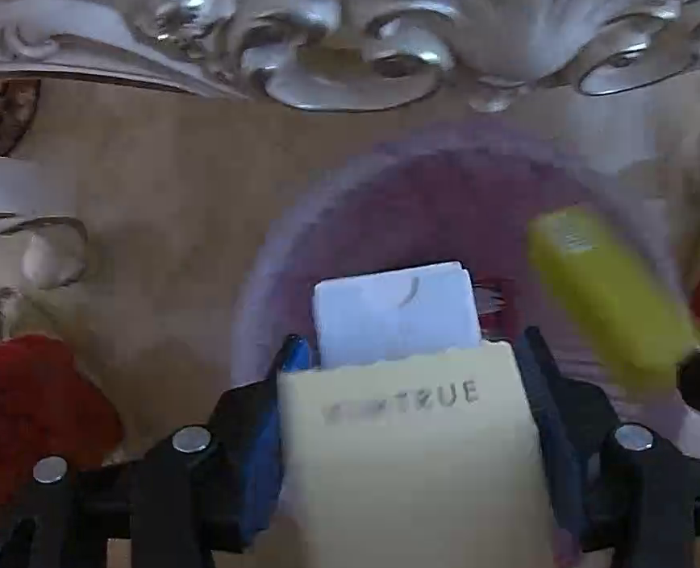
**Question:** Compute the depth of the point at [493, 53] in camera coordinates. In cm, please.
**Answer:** 15.5

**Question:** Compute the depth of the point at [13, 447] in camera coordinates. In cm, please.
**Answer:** 22.7

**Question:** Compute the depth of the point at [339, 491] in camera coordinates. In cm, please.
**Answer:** 8.6

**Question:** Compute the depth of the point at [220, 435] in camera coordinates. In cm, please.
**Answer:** 8.9

